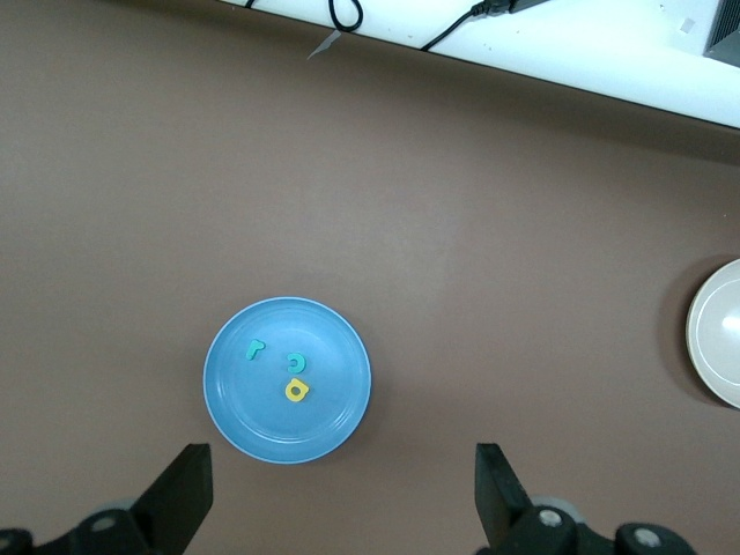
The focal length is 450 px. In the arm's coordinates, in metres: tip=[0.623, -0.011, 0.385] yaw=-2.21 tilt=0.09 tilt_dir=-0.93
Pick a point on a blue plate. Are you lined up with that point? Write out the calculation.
Blue plate: at (283, 341)
Spot straight below the gripper: (358, 334)
Gap right in the picture: about -0.091 m
Gap up in the picture: about -0.010 m
Picture right, in the arm's axes = (cos(yaw), sin(yaw)) = (cos(-2.21), sin(-2.21)) = (-0.597, -0.803)
Picture up, in the arm's axes = (-sin(yaw), cos(yaw)) = (0.803, -0.597)
Move = gap right * picture right + gap up * picture up = -0.091 * (-0.597, -0.803) + (-0.010) * (0.803, -0.597) = (0.046, 0.079) m
Target = tip + move = (0.623, -0.011) + (0.046, 0.079) = (0.669, 0.068) m
Distance to move = sqrt(0.046^2 + 0.079^2) = 0.091 m
Lined up (within 0.02 m)? 0.091 >= 0.02, so no
